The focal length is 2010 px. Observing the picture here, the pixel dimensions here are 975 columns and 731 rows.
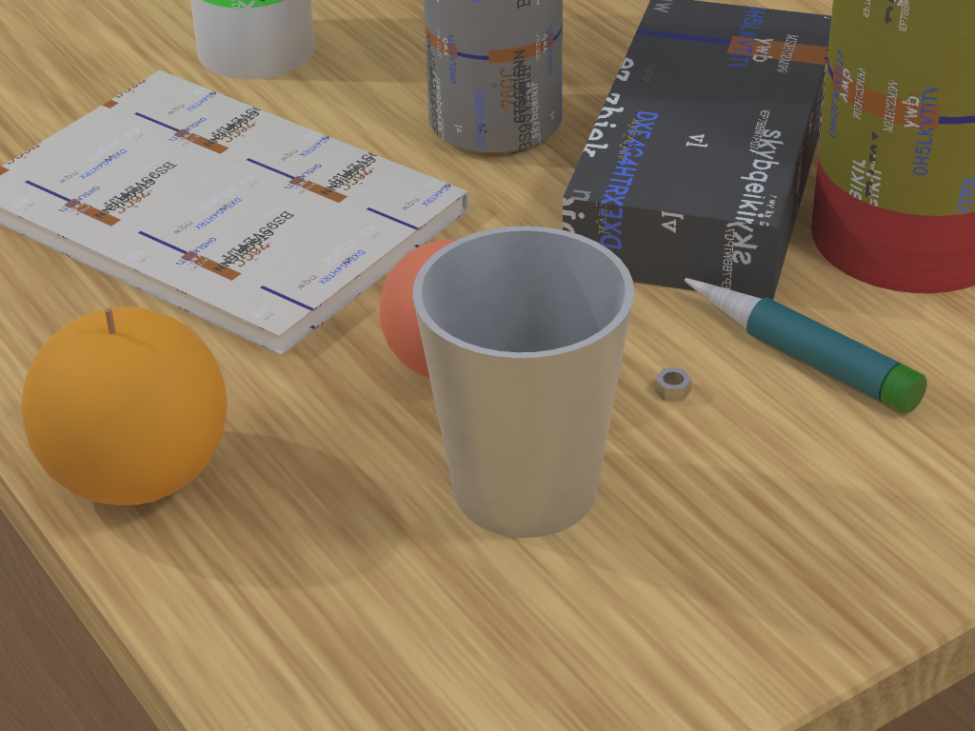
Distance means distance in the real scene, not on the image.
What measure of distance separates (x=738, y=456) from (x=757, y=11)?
28.3cm

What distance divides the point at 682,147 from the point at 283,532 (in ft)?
0.848

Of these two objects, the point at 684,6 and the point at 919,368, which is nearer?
the point at 919,368

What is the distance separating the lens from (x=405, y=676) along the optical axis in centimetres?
69.0

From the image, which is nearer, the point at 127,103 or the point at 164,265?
the point at 164,265

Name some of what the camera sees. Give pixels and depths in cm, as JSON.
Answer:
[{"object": "box", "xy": [705, 145], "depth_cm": 87.5}, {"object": "cup", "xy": [524, 402], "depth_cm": 69.0}]

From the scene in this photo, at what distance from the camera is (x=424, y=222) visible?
88.5 centimetres

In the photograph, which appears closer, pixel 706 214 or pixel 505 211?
pixel 706 214

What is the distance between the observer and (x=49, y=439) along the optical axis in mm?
724

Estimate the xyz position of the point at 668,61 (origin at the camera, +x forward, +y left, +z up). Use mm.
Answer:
(932, -84, 141)

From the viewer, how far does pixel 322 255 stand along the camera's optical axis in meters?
0.867

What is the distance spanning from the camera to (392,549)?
29.09 inches

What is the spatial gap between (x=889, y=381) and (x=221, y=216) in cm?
30.4

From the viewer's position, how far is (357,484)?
767 mm

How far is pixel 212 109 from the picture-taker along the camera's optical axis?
963mm

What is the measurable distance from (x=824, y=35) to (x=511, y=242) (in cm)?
28.3

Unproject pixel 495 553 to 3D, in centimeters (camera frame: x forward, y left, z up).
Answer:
(73.6, -0.3, -6.9)

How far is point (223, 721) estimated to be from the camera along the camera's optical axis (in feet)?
2.217
